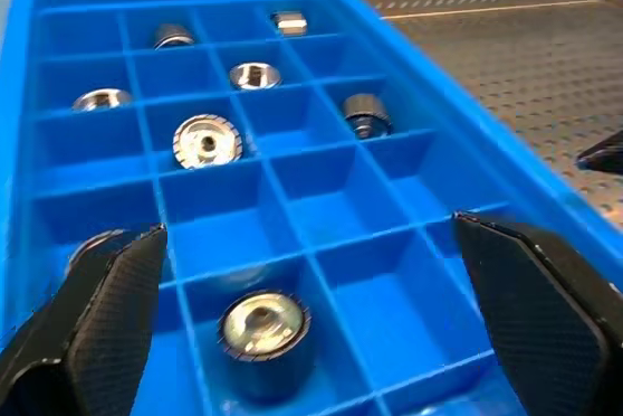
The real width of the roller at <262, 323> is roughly 3.3 cm.
